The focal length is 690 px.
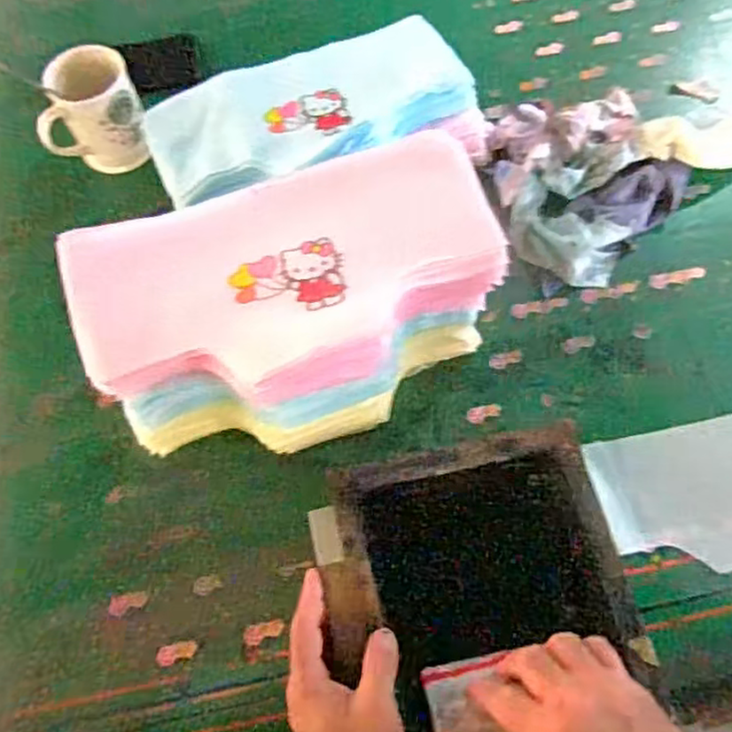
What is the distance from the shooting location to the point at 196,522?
65.3 centimetres

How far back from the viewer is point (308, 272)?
525 millimetres

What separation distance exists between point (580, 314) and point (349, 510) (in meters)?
0.321

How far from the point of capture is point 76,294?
527 mm

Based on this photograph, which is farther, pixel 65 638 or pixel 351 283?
pixel 65 638

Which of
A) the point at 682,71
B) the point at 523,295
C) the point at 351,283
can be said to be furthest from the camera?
the point at 682,71

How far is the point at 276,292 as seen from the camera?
0.521 meters

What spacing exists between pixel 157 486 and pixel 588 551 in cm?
40.1

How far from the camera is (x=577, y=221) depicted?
2.392ft

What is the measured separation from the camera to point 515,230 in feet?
2.468

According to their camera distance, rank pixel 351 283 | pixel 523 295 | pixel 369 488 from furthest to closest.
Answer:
pixel 523 295, pixel 369 488, pixel 351 283

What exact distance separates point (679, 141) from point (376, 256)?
457mm

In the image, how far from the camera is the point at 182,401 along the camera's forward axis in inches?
22.85

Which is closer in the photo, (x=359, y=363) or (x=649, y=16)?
(x=359, y=363)

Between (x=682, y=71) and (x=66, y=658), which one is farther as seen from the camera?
(x=682, y=71)

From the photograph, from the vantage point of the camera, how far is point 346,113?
0.705 m

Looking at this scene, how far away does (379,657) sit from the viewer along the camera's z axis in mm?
513

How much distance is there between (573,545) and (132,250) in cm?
43.7

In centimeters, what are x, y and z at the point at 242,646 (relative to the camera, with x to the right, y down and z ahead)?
(-10.9, 24.8, 61.0)

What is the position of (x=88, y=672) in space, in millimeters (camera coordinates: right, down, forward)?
(-243, 268, 604)

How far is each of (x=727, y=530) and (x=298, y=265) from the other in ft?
1.477

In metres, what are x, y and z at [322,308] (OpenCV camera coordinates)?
(-0.032, -0.042, 0.510)

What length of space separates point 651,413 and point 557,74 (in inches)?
17.87
